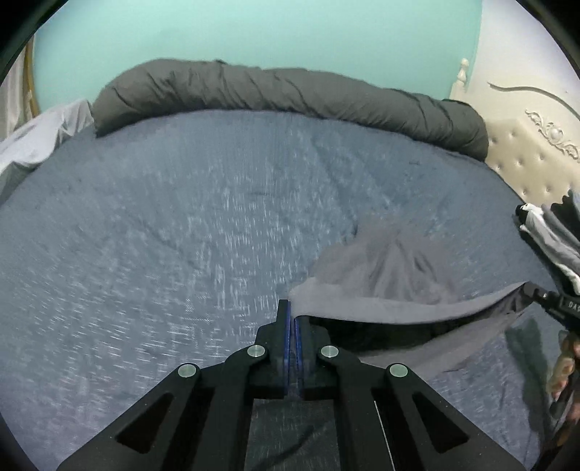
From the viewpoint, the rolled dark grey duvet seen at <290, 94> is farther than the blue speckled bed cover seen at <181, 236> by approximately 39 centimeters.
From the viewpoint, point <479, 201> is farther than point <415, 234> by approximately 17 centimeters.
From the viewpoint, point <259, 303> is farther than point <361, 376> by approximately 15 centimeters.
